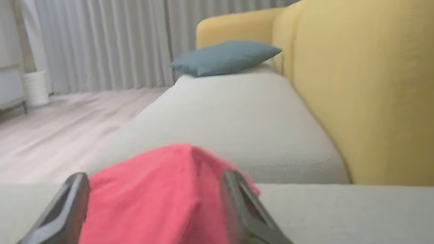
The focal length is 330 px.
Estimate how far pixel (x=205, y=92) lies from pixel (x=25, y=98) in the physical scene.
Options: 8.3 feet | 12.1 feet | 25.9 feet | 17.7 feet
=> 8.3 feet
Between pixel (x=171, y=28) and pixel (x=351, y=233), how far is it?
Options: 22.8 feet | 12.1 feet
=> 12.1 feet
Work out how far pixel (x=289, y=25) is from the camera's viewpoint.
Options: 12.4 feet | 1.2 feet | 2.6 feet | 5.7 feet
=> 5.7 feet
